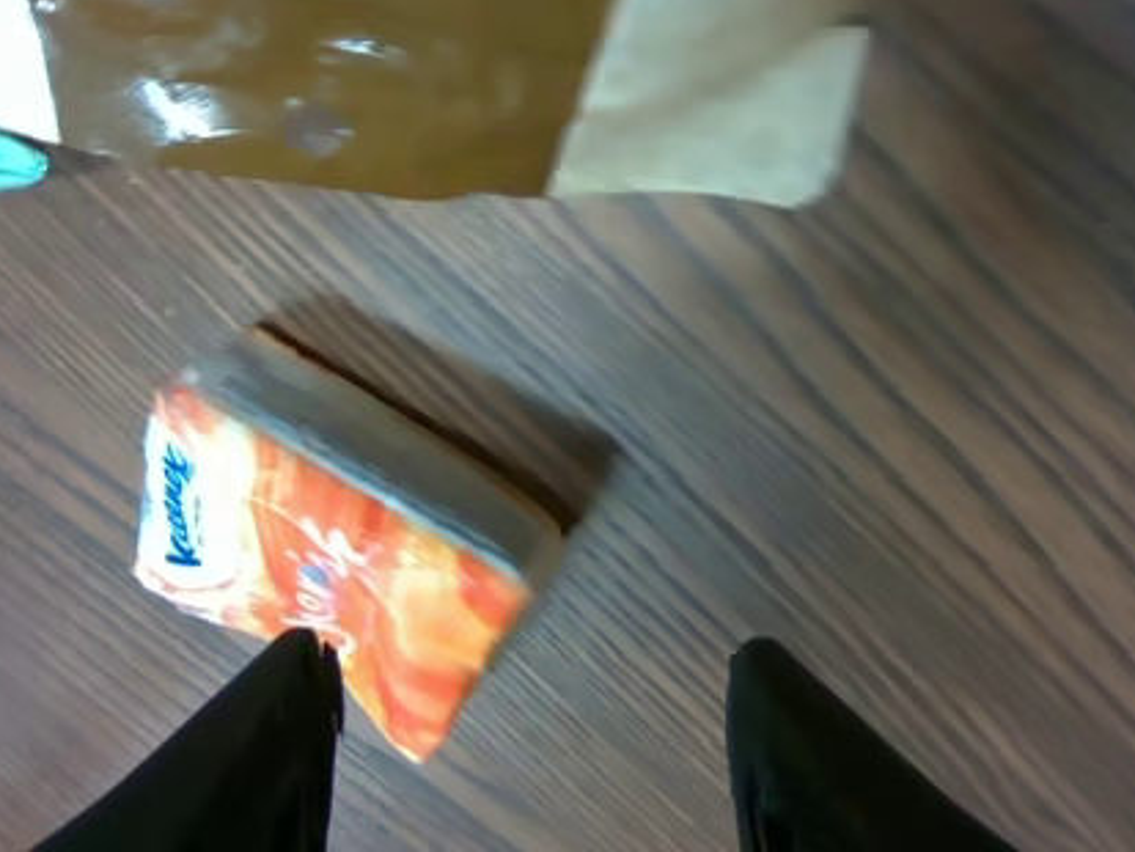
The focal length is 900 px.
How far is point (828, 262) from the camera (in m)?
0.136
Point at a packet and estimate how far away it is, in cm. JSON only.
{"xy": [331, 526], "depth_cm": 14.7}
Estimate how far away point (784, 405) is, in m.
0.146
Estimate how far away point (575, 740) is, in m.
0.187
